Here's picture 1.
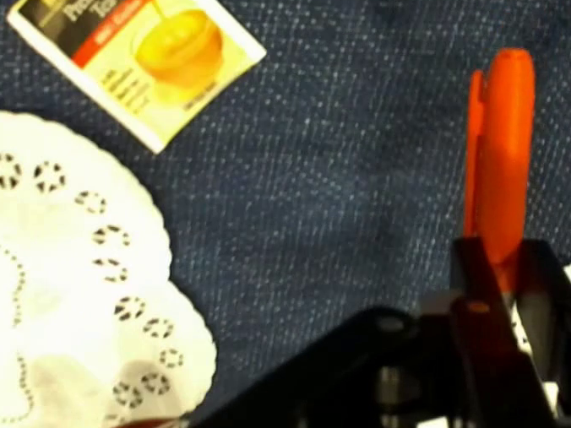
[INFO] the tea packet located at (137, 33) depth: 21.6 cm
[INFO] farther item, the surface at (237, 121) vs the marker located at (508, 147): the surface at (237, 121)
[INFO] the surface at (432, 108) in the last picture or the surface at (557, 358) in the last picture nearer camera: the surface at (557, 358) in the last picture
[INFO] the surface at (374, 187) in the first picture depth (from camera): 23.5 cm
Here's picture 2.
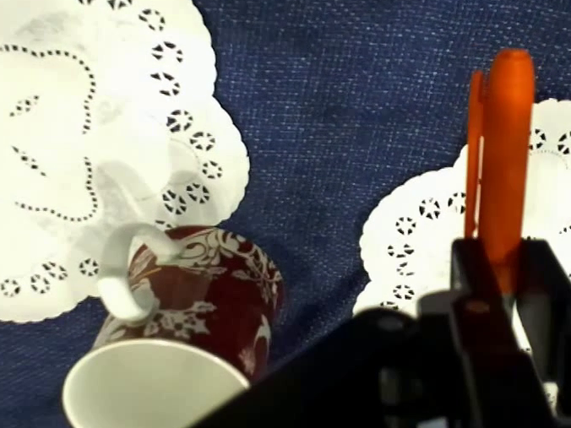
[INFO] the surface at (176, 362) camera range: 28.5 cm
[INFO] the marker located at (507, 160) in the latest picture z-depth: 14.7 cm
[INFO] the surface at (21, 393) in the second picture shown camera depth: 44.2 cm
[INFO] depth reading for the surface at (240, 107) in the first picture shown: 22.7 cm
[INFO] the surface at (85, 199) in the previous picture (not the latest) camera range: 24.4 cm
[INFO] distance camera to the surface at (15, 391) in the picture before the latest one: 29.1 cm
